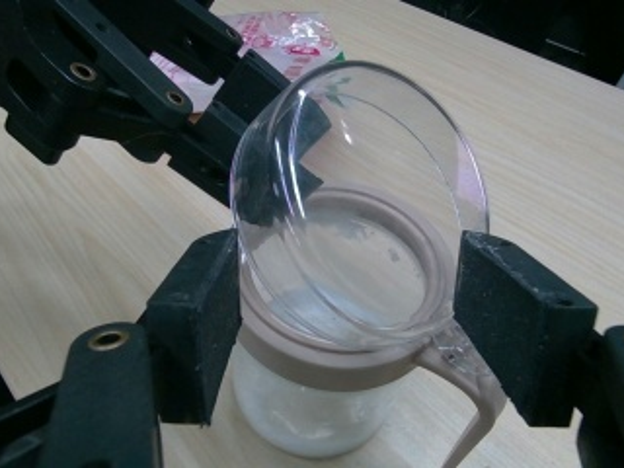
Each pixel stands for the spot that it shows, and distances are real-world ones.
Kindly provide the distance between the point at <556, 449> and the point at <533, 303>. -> Around 175 millimetres
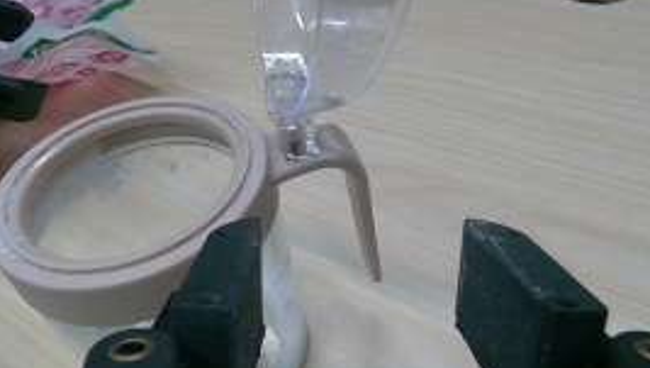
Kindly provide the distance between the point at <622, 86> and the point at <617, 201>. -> Around 100 millimetres
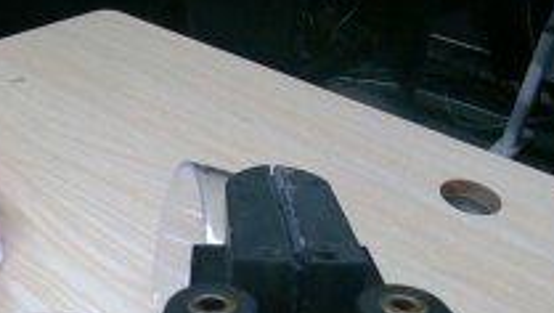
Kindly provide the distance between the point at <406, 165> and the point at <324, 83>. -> Around 1578 millimetres
